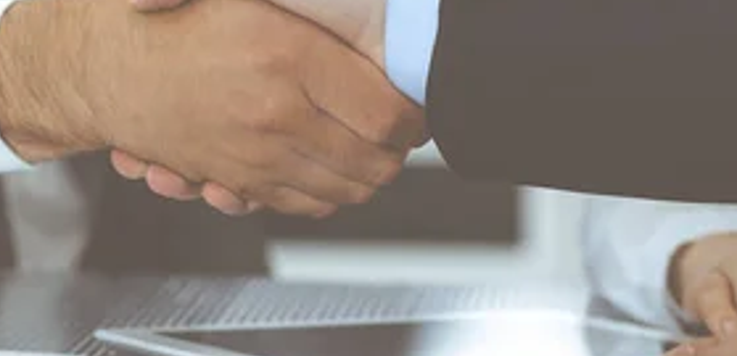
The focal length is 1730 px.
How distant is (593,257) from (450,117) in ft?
1.80

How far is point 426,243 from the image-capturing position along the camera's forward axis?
2.92 meters

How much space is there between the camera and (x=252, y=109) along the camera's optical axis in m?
1.22

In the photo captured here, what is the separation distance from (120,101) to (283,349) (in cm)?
37

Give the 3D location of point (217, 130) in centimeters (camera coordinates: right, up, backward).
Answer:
(-11, 3, -124)

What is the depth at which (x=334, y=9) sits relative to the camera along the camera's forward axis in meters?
1.20

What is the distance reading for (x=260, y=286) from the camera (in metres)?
1.31

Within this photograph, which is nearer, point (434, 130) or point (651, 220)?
point (434, 130)

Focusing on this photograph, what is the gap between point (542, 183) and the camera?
1.04 metres

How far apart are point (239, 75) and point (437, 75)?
0.75 ft

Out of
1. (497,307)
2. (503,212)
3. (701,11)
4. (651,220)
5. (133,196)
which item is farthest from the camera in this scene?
(503,212)

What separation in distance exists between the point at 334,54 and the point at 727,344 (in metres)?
0.40

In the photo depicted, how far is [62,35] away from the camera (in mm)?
1263

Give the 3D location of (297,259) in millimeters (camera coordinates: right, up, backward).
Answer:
(-122, -140, -2957)

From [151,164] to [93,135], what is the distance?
0.05m

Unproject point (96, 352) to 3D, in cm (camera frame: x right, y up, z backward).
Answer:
(-16, -10, -99)

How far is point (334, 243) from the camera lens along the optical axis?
296cm

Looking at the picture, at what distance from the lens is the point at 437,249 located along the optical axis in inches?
115

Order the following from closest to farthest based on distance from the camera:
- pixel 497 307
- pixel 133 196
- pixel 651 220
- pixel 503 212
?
pixel 497 307, pixel 651 220, pixel 133 196, pixel 503 212

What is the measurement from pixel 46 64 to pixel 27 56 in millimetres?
20

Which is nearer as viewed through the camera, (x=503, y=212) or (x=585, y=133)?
(x=585, y=133)

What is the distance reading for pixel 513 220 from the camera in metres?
2.90

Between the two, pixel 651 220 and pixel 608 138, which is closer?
pixel 608 138
